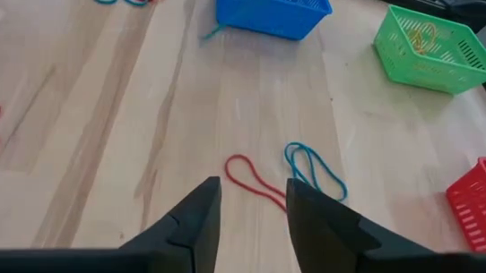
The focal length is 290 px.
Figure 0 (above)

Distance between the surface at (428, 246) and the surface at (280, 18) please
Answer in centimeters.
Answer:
30.3
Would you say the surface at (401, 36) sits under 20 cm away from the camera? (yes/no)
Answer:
no
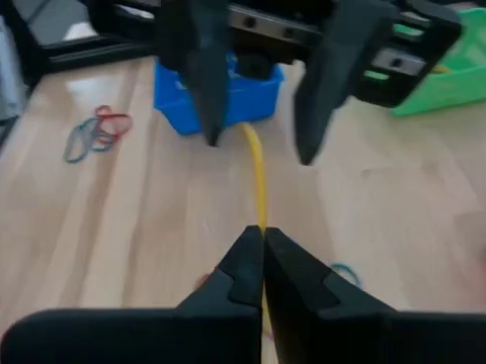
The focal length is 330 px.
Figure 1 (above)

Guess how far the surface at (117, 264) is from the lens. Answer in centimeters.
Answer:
31.4
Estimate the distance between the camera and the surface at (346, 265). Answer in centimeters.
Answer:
28.4
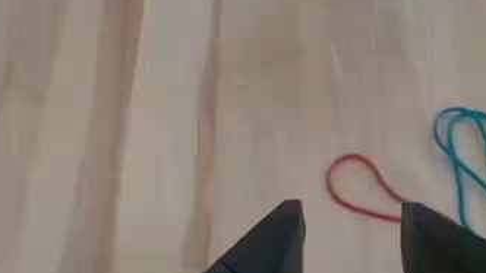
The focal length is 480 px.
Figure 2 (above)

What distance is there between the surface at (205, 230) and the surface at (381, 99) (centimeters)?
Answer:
11.9
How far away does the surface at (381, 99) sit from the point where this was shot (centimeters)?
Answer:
26.2
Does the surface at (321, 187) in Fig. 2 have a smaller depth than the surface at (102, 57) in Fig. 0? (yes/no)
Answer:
yes
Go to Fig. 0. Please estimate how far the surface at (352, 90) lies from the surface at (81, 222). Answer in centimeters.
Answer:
34.4
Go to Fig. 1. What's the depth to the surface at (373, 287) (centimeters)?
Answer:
26.9
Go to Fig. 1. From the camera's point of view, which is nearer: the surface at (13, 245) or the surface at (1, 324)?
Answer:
surface at (1, 324)
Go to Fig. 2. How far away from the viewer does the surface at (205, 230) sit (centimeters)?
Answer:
24.1
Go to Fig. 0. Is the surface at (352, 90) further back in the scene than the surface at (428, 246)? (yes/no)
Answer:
yes
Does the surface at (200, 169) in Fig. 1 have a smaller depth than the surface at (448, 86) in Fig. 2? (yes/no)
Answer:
no
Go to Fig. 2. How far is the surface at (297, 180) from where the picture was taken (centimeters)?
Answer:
24.7
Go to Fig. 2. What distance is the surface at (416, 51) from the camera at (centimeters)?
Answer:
27.2
